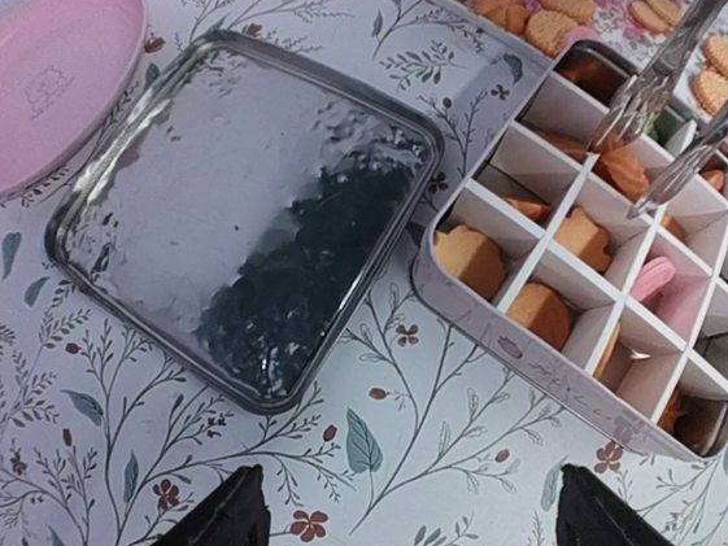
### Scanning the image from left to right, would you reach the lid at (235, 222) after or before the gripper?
Before.

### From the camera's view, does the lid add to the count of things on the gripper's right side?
No.

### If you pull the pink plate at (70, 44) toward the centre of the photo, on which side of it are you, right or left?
Right.

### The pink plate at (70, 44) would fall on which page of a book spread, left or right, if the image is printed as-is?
Left.

